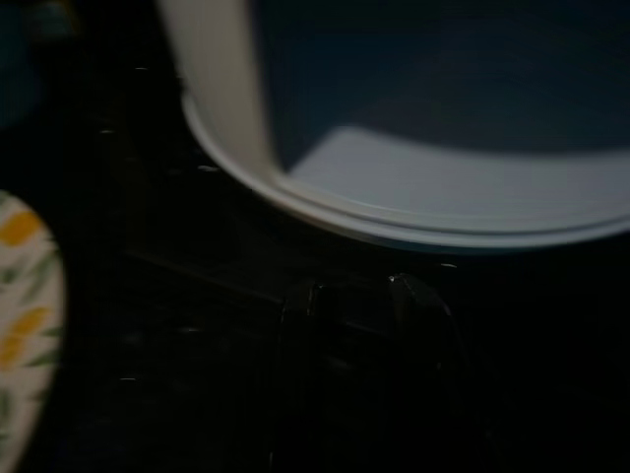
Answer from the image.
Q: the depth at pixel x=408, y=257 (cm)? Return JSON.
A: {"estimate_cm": 13.0}
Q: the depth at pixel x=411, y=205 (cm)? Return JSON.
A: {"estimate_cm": 13.6}
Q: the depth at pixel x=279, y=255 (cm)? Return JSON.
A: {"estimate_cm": 14.5}
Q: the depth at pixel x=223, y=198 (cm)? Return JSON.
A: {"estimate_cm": 16.2}
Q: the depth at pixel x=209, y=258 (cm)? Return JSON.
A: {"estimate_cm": 14.6}
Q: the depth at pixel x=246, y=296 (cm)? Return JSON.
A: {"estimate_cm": 12.7}
